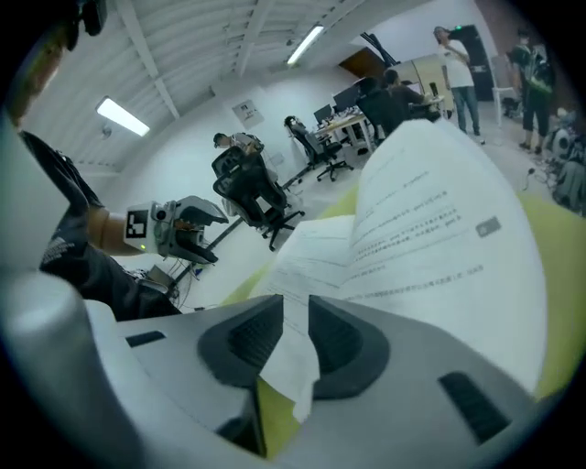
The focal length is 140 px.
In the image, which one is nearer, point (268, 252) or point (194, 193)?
point (268, 252)

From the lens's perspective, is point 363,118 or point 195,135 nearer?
point 363,118

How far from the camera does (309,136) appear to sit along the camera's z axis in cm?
193.4

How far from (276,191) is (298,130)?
1311 mm

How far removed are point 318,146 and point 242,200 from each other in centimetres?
155.8

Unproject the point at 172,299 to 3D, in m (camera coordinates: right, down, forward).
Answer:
(-2.738, 1.557, 2.321)

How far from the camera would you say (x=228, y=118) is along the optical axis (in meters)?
2.290

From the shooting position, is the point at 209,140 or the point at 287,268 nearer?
the point at 287,268

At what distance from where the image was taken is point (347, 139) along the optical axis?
12.002ft

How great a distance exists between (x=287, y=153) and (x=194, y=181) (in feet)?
7.284

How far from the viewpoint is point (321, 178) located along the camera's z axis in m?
2.613

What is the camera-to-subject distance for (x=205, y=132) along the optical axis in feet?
7.230

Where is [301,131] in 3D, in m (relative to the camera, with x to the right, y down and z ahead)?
(0.118, -1.579, 1.943)

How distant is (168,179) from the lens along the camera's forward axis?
2.169 metres

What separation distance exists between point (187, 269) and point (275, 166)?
3.304 m

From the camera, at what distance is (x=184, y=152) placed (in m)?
2.153

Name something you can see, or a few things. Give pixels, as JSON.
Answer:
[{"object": "pages", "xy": [430, 238]}]

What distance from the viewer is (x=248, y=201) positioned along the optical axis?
1.291 meters
